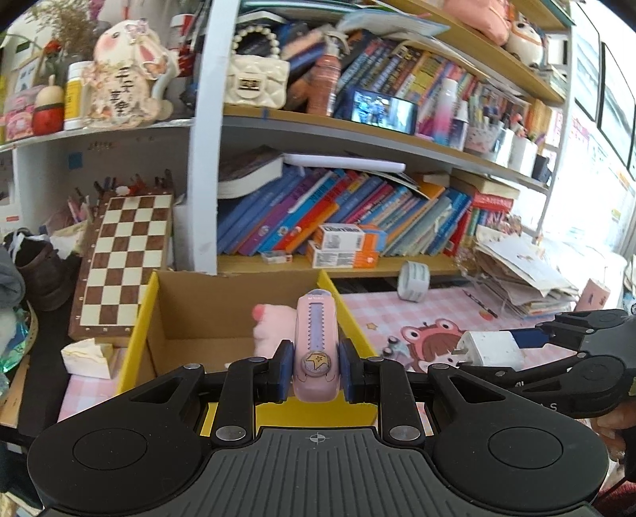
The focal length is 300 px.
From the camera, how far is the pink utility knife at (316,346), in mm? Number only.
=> 126
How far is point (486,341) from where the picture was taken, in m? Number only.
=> 0.218
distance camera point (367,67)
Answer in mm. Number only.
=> 478
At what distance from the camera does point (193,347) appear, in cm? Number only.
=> 39.5
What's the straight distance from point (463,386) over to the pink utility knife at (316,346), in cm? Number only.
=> 6.5
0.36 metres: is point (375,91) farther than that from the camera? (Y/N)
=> Y
